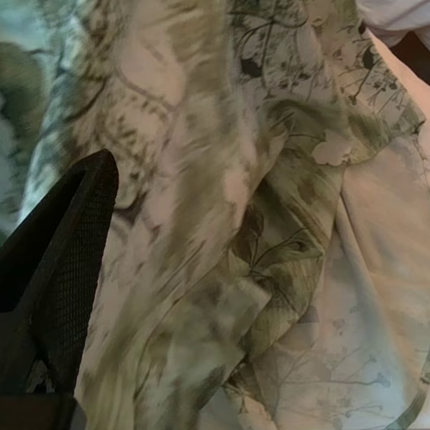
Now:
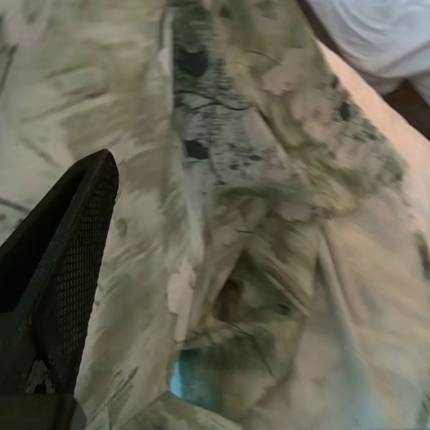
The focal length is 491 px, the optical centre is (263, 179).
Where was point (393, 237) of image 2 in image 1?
[407, 189]
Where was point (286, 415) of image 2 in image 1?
[306, 352]
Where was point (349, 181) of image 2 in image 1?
[367, 130]
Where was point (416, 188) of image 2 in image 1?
[428, 141]
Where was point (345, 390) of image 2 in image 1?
[362, 330]
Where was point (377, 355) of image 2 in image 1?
[392, 298]
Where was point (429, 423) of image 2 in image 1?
out of view
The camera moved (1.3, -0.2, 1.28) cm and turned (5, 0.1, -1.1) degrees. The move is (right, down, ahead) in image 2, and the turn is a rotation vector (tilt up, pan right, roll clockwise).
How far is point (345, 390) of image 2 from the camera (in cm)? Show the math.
Match in image 1: (362, 330)
Lens distortion: small
With the camera's turn undone = (362, 330) rotated by (-5, -0.1, 1.1) degrees = (361, 380)
Parallax in x = 361 - 345 = 16 px
Pixels from centre = 361 - 263 = 98 px
Depth = (focal length · move right - pixels from centre · move ahead) / parallax = (491 · 1.3 - 98 · 1.28) / 16 = (638.3 - 125.44) / 16 = 512.86 / 16 = 32.1 cm
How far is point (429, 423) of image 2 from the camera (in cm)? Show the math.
Match in image 1: out of view, so can't triangulate
Estimated depth ≈ 32.9 cm
